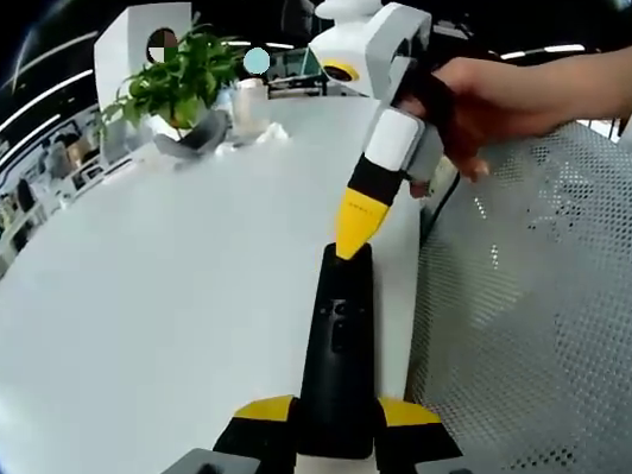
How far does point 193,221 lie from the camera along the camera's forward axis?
0.27 metres

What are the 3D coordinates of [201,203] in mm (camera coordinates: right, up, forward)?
(-150, 47, 304)

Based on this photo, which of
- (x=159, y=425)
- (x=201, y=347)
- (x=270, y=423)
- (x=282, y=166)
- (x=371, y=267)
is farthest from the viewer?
(x=282, y=166)

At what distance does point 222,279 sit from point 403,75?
18.7 centimetres

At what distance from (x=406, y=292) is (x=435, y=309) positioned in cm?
2.8

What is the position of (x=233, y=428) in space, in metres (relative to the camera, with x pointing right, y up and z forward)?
(-0.033, -0.068, 0.069)

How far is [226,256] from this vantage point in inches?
8.50

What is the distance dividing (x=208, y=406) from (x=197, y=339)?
0.164ft

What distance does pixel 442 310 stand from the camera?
0.16 meters

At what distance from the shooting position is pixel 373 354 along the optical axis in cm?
12.5

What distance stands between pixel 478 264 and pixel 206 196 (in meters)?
0.32

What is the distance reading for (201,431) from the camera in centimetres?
9.8

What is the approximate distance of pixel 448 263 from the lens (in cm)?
17.9

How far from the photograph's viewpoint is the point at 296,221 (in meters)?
0.25

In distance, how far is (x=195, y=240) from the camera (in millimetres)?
240

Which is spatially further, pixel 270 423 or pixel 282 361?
pixel 282 361

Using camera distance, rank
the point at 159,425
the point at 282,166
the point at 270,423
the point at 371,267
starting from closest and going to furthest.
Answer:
the point at 270,423 < the point at 159,425 < the point at 371,267 < the point at 282,166

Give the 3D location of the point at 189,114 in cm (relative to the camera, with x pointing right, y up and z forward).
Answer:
(-28.6, 28.2, 46.6)

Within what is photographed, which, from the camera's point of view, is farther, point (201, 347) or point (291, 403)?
point (201, 347)

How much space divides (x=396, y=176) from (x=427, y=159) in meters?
0.02

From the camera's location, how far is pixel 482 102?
106 mm

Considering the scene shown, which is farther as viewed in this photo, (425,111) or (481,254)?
(481,254)

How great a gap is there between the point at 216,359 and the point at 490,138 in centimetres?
22.7
